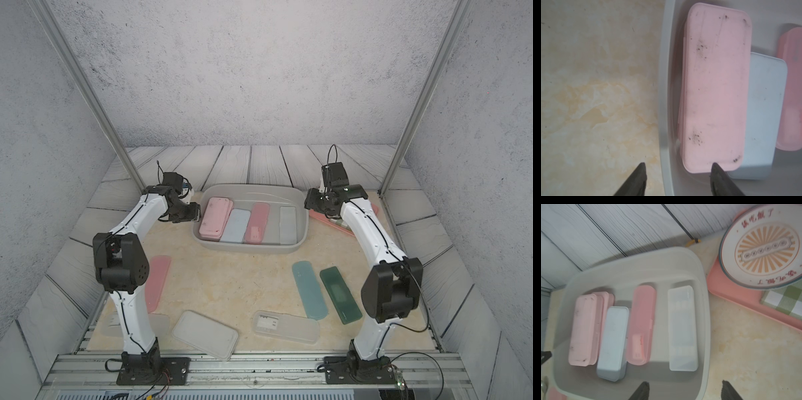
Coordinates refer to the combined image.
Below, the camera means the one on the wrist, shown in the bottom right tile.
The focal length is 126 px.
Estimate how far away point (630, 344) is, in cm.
37.3
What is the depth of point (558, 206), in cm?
27.6
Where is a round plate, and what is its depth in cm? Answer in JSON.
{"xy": [768, 247], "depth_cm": 29.1}
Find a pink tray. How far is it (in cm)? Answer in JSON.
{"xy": [732, 290], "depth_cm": 31.4}
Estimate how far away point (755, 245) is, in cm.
30.5
